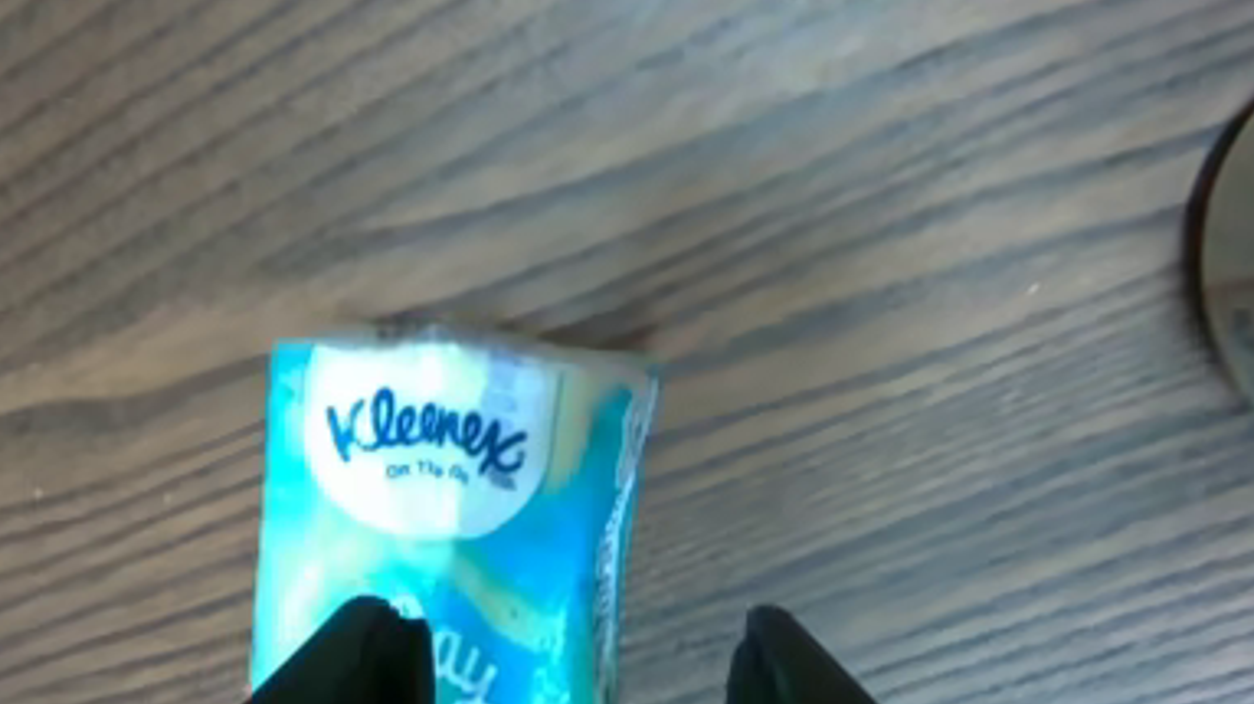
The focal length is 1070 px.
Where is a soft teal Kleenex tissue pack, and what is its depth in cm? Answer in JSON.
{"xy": [453, 437], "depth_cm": 13.5}
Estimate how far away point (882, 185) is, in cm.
15.7
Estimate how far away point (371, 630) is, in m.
0.086
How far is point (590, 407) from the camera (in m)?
0.138
